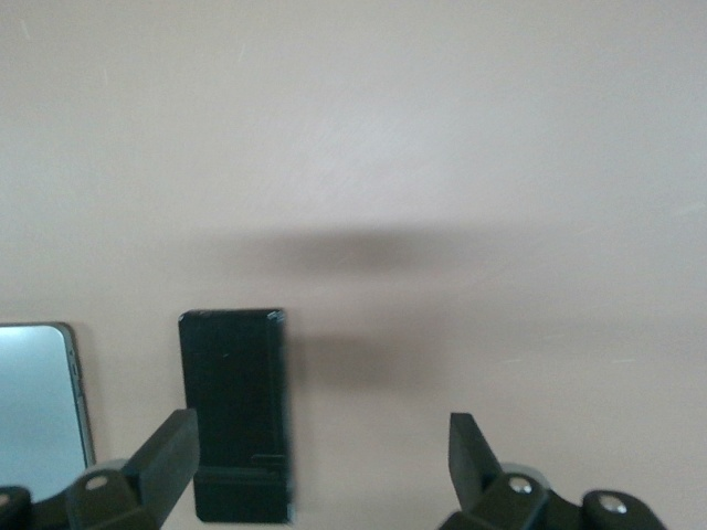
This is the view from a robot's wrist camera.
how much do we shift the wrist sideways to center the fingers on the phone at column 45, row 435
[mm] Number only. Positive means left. 211
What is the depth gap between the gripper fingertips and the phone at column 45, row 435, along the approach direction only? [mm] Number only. 134
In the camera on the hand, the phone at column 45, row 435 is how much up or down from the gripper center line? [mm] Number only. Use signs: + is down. 77
